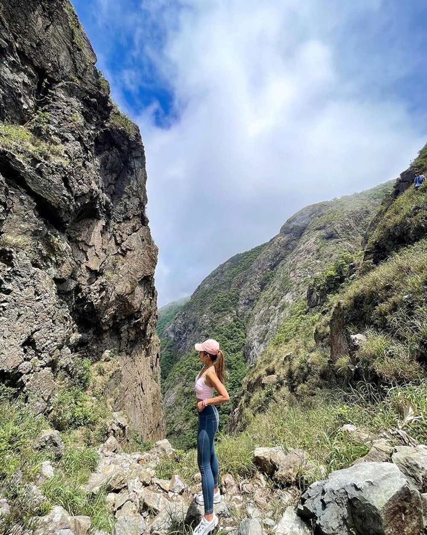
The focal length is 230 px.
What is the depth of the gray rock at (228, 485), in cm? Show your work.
Opposite edges: (229, 473), (229, 495)
Physical size ≈ 33.9 cm
Size in pixels = 495 - 473 = 22 px
Depth = focal length * physical size / size in pixels = 230 * 33.9 / 22 = 354.4 cm
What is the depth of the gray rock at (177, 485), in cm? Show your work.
Opposite edges: (176, 474), (176, 493)
Physical size ≈ 33.2 cm
Size in pixels = 493 - 474 = 19 px
Depth = focal length * physical size / size in pixels = 230 * 33.2 / 19 = 401.9 cm
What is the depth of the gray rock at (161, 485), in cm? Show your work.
Opposite edges: (151, 480), (170, 484)
Physical size ≈ 33.7 cm
Size in pixels = sqrt((170 - 151)^2 + (484 - 480)^2) = 19 px
Depth = focal length * physical size / size in pixels = 230 * 33.7 / 19 = 407.9 cm
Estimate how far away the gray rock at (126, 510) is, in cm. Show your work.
Opposite edges: (115, 515), (138, 511)
Physical size ≈ 34.1 cm
Size in pixels = sqrt((138 - 115)^2 + (515 - 511)^2) = 23 px
Depth = focal length * physical size / size in pixels = 230 * 34.1 / 23 = 341.0 cm
